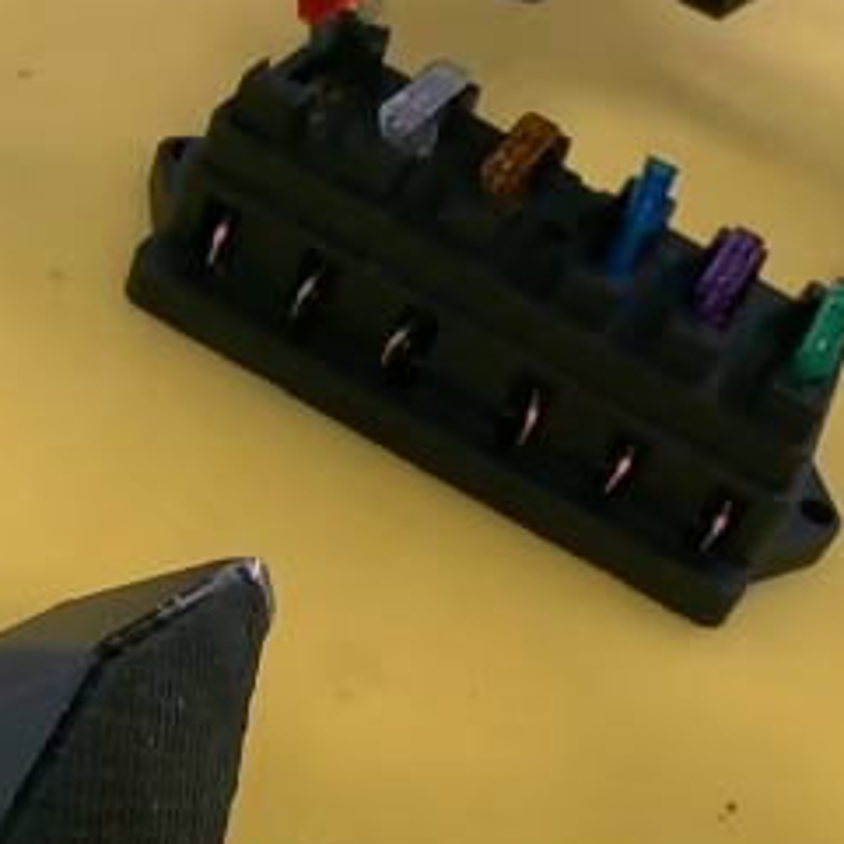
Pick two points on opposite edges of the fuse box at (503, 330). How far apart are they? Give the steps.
True span ≈ 4.7 cm
Edges: (424, 470), (586, 184)
Span in pixels = √((586 − 424)² + (470 − 184)²) = 329 px
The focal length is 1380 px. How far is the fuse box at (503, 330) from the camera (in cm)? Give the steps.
Depth = focal length × true span / span in pixels = 1380 × 4.7 / 329 = 19.7 cm
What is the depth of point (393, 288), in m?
0.180
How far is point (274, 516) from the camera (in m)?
0.182
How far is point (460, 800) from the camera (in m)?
0.161
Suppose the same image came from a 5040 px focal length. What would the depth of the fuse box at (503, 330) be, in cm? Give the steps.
Depth = focal length × true span / span in pixels = 5040 × 4.7 / 329 = 72.0 cm
